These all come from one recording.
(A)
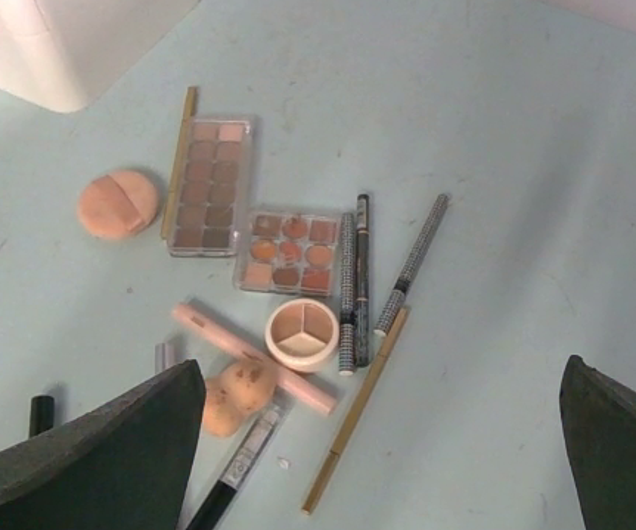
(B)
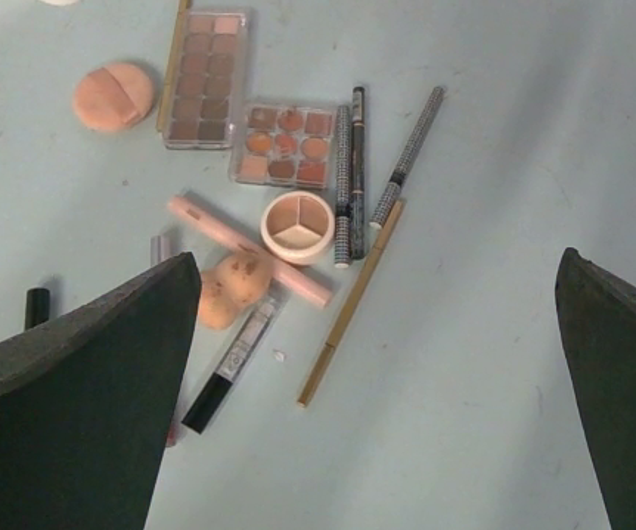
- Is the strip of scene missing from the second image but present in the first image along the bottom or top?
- top
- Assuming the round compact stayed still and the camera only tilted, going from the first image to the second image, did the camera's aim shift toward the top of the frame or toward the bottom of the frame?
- toward the bottom of the frame
